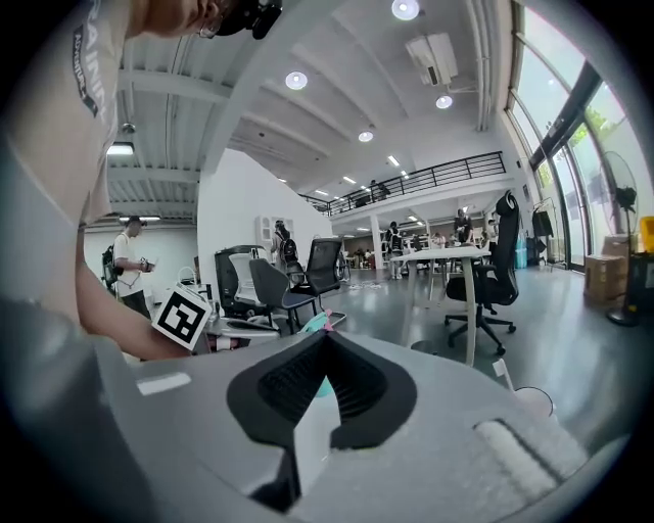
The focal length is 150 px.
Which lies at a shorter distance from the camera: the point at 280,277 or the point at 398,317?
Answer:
The point at 280,277
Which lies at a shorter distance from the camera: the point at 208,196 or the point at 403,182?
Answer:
The point at 208,196
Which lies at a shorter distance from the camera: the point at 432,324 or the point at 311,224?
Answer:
The point at 432,324
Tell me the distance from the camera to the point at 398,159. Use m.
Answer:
5.79 m
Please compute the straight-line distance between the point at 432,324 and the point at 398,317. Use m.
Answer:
0.39 m
